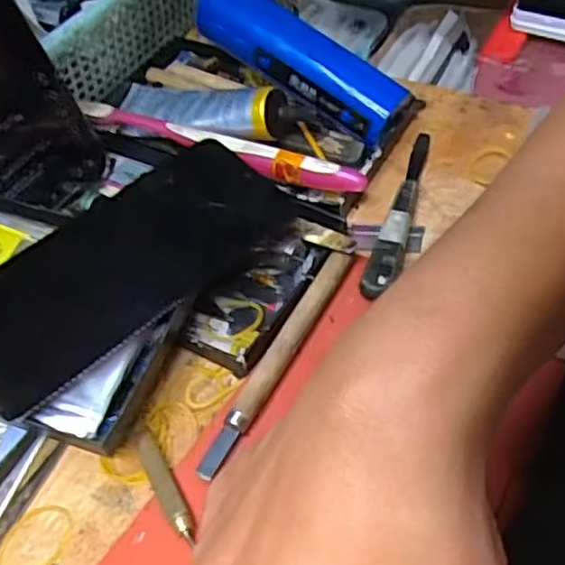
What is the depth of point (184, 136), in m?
0.378
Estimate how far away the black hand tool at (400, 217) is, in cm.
36.9
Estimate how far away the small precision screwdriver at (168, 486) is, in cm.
28.2
